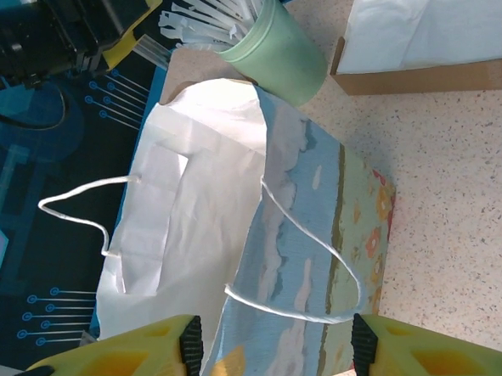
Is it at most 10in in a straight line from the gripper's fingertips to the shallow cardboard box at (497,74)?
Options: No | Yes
No

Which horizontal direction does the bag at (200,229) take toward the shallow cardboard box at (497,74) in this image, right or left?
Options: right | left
right

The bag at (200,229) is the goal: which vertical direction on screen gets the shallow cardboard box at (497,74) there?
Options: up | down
down

